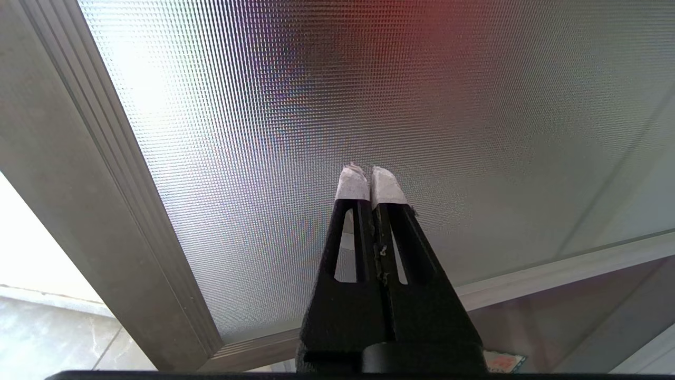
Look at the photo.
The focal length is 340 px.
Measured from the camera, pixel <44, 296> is 119.8 centimeters away.
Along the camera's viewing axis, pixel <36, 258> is 105.4 centimeters out.
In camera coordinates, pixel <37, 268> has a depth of 109.5 centimeters.
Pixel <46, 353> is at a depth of 111.9 centimeters.
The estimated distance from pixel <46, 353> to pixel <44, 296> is 19.7 centimeters.
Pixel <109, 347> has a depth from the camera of 113.8 centimeters.
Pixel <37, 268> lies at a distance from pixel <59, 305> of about 20.3 centimeters.
